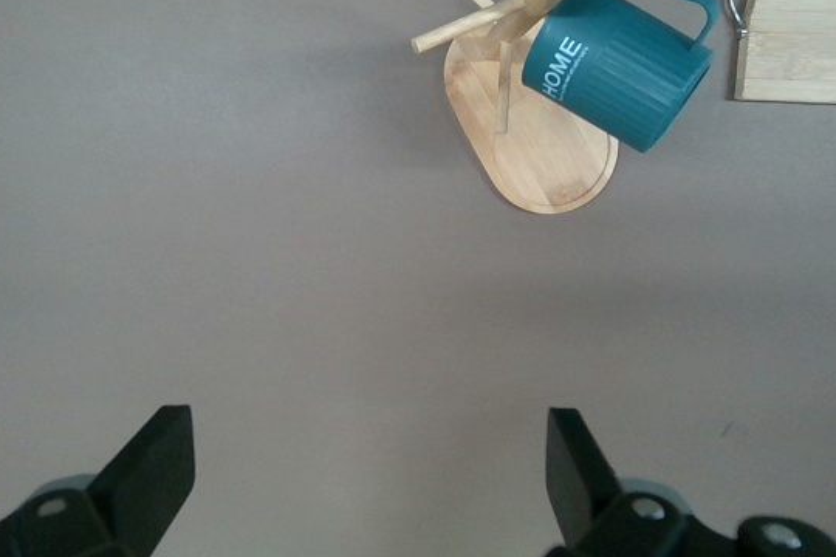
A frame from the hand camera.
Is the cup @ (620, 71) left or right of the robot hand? right
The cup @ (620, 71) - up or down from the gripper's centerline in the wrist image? up
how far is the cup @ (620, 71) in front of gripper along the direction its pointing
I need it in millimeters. 217
